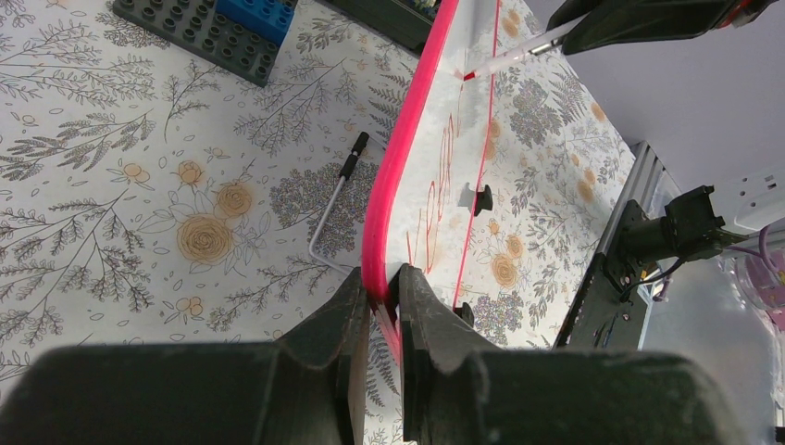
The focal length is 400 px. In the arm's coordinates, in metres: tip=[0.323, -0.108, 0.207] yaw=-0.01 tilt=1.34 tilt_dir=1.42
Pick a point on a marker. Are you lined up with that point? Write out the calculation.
Marker: at (538, 45)
Where the gripper would land if lowered straight down: (261, 341)
Offset right in the image ≈ 0.078 m
Offset up in the image ≈ 0.139 m
Image right, in the arm's axes = (cos(yaw), sin(yaw)) = (cos(-0.01), sin(-0.01)) = (1.000, -0.010)
Image up, in the arm's axes = (-sin(yaw), cos(yaw)) = (0.010, 1.000)
Move = offset right × image right + offset up × image up = 0.078 × (1.000, -0.010) + 0.139 × (0.010, 1.000) = (0.079, 0.138) m
Goal = tip + move = (0.323, -0.108) + (0.079, 0.138) = (0.402, 0.030) m
Length of the move = √(0.079² + 0.138²) = 0.159 m
Lined up (within 0.02 m)? 0.159 ≥ 0.02, so no
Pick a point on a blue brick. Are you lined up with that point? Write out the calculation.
Blue brick: at (270, 23)
Where the gripper would land if lowered straight down: (261, 341)
Offset right in the image ≈ -0.041 m (measured parallel to the ground, though from here the point appears right of the landing spot)
Offset up in the image ≈ 0.279 m
Image right, in the arm's axes = (cos(yaw), sin(yaw)) = (cos(-0.01), sin(-0.01)) = (1.000, -0.010)
Image up, in the arm's axes = (-sin(yaw), cos(yaw)) = (0.010, 1.000)
Move = offset right × image right + offset up × image up = -0.041 × (1.000, -0.010) + 0.279 × (0.010, 1.000) = (-0.038, 0.279) m
Goal = tip + move = (0.323, -0.108) + (-0.038, 0.279) = (0.285, 0.171) m
Length of the move = √((-0.038)² + 0.279²) = 0.282 m
Lined up (within 0.02 m)? 0.282 ≥ 0.02, so no
